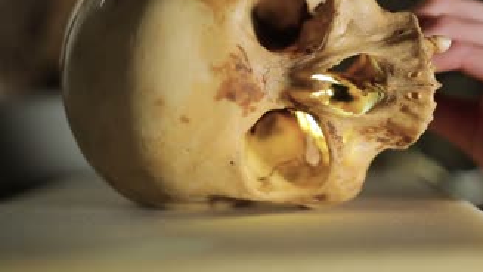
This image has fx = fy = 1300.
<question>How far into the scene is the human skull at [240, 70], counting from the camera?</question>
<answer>58.0 centimetres, roughly.</answer>
